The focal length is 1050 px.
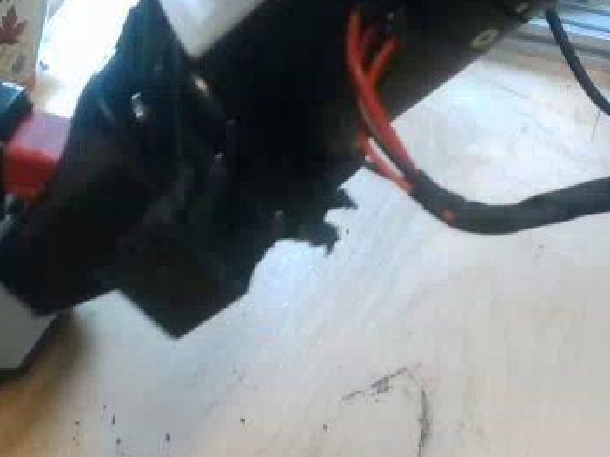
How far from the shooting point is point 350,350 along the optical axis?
0.421 meters

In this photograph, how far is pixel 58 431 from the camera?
0.377m

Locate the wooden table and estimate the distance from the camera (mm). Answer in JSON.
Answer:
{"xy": [393, 395], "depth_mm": 405}

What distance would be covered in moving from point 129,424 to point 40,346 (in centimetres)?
5.4

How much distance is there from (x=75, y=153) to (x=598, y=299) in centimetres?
28.3

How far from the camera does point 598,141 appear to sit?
548mm

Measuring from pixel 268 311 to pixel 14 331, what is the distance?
106 millimetres

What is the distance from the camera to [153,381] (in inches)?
15.70

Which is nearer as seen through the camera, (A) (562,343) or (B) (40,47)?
(A) (562,343)

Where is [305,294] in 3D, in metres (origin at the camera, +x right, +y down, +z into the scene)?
(0.000, 0.028, 0.444)

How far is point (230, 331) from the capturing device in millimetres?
423

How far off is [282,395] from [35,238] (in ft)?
0.568

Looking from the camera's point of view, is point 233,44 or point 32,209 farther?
point 32,209

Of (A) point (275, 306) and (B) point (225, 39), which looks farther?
(A) point (275, 306)

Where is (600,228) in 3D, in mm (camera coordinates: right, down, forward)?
(136, 0, 493)

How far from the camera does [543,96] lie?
57.8cm

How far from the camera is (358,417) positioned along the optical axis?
1.292ft

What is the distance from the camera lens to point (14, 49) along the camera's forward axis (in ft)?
1.693
